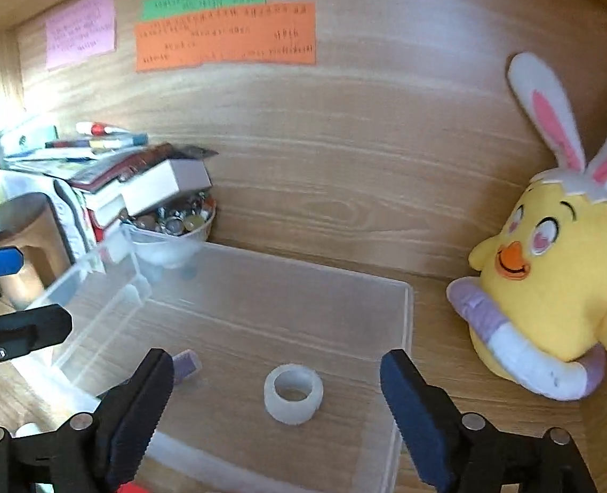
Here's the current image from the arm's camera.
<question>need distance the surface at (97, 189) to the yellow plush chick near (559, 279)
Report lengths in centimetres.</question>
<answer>40.8 cm</answer>
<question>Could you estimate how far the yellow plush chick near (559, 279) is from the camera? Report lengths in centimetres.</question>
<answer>17.2 cm</answer>
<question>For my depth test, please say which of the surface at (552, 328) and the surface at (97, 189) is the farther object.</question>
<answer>the surface at (97, 189)</answer>
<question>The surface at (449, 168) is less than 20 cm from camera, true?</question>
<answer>no</answer>
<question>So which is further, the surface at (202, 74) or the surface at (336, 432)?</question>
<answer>the surface at (202, 74)</answer>
